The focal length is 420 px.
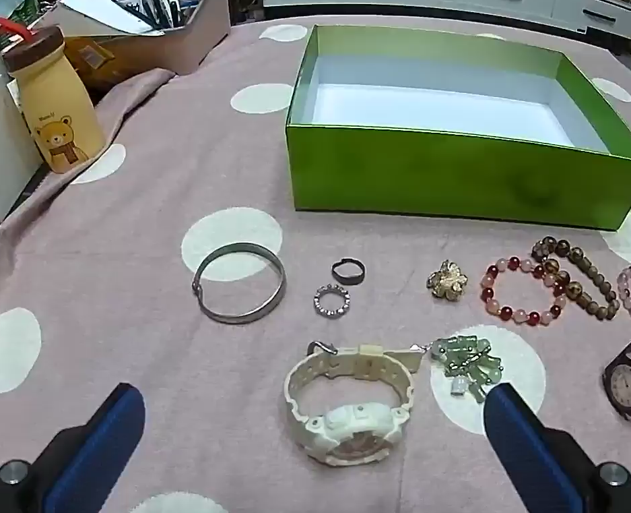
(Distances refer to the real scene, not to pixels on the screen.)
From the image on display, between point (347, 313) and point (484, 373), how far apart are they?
89 mm

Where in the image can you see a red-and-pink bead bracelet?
(522, 290)

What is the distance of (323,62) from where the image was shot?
40.7 cm

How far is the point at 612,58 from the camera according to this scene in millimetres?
551

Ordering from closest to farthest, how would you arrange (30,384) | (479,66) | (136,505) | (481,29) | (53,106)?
(136,505)
(30,384)
(53,106)
(479,66)
(481,29)

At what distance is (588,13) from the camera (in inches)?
59.96

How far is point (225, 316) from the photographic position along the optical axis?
9.61 inches

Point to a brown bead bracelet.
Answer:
(575, 276)

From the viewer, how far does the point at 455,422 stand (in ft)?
0.657

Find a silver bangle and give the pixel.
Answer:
[238, 282]

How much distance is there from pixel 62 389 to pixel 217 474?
115mm

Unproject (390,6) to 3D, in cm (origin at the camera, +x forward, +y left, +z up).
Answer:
(169.7, -36.1, 119.4)

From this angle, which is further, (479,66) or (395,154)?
(479,66)

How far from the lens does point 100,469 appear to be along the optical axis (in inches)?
3.02

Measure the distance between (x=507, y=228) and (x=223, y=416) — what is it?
235 millimetres

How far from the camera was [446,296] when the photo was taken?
0.820 feet

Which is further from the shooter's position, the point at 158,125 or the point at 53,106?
the point at 158,125

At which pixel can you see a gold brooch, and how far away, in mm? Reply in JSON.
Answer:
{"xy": [447, 282], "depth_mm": 242}

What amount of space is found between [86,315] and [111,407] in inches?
7.56

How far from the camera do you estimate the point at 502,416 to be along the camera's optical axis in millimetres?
93

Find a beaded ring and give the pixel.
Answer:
(333, 303)

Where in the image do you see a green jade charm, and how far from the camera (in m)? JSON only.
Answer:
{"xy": [467, 370], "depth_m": 0.217}

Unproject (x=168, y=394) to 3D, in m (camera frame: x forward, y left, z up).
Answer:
(0.215, 0.083, -0.078)
